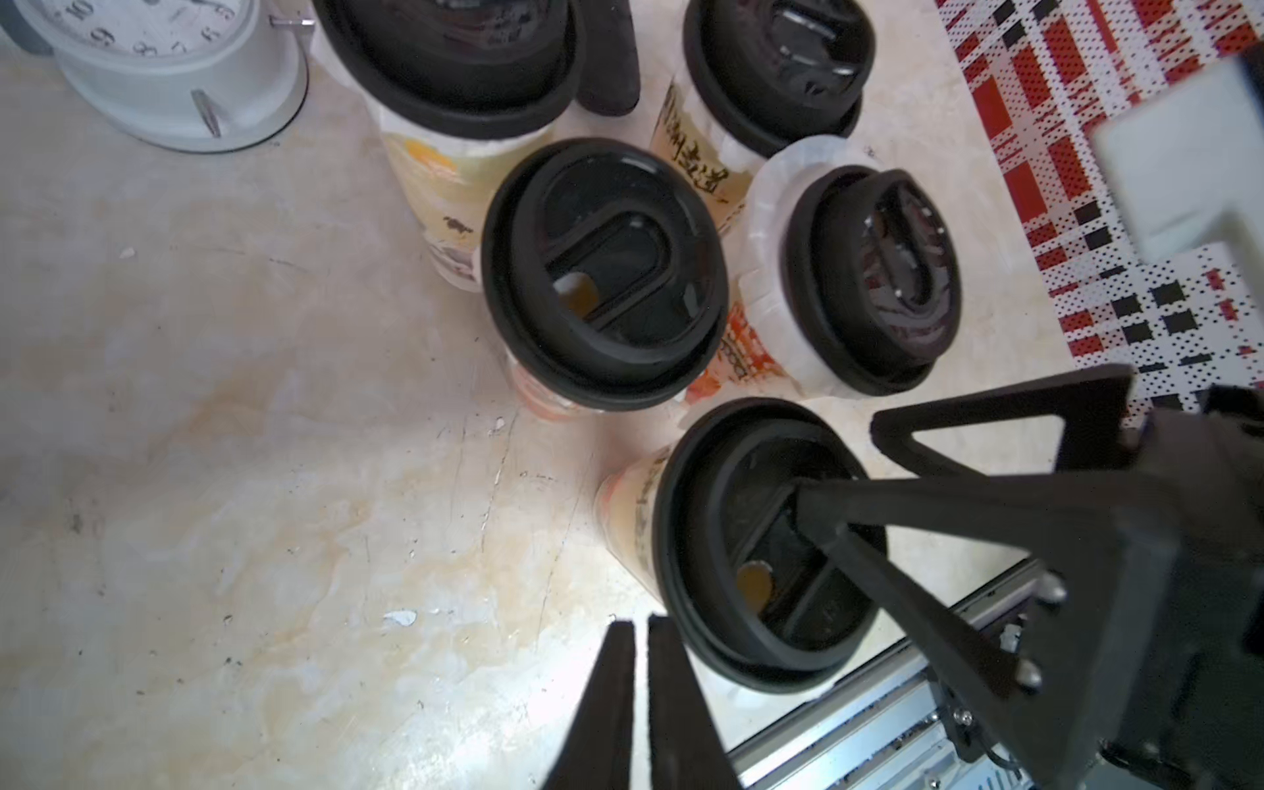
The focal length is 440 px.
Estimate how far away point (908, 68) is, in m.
0.51
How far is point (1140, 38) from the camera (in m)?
0.46
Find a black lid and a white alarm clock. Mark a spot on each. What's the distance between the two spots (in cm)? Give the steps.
Black lid: pixel (603, 256), depth ≈ 14.1 cm
White alarm clock: pixel (186, 70), depth ≈ 23.5 cm
Offset in the image plane ≈ 25.7 cm
Depth offset = 23.5 − 14.1 = 9.4 cm
Straight-line distance = √(offset in the image plane² + depth offset²) = √(25.7² + 9.4²) = 27.4 cm
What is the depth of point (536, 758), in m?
0.27
